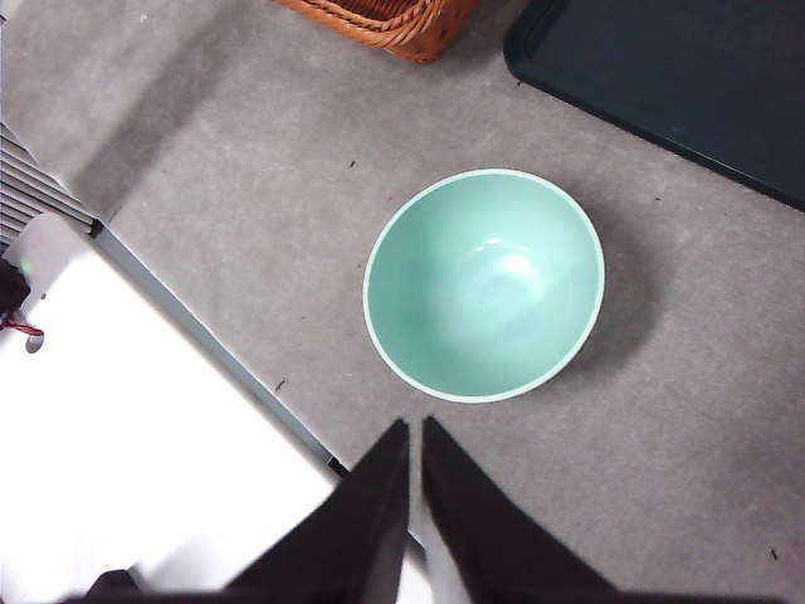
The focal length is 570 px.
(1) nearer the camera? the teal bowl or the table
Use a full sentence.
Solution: Looking at the teal bowl and the table, what sits nearer the lens is the teal bowl.
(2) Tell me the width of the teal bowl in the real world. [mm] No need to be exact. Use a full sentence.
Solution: The teal bowl measures 119 mm across.
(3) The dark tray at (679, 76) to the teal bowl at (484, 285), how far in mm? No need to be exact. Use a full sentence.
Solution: Measured point to point, the dark tray and the teal bowl are 163 mm apart.
